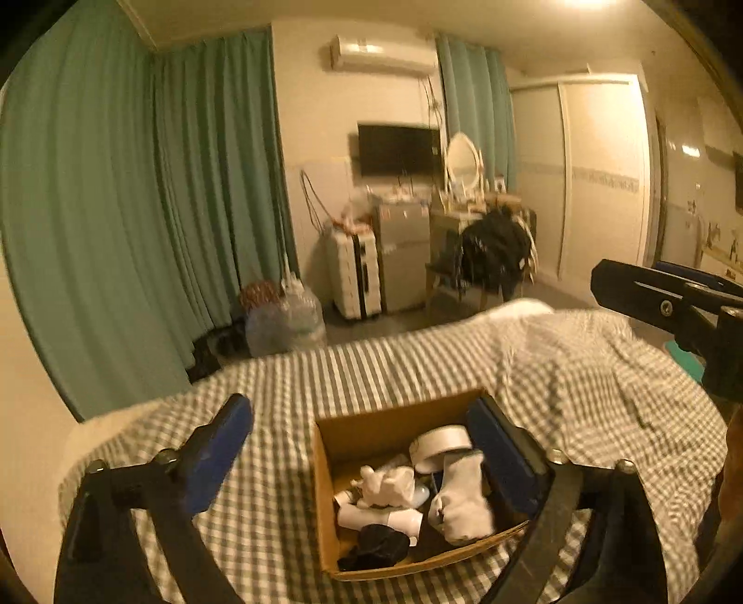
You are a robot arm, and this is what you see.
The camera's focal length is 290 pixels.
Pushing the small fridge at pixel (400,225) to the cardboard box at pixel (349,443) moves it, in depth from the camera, closer
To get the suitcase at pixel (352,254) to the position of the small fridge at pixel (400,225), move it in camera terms 33.3 centimetres right, 23.3 centimetres up and 8.3 centimetres forward.
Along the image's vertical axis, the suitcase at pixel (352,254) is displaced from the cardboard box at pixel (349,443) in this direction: up.
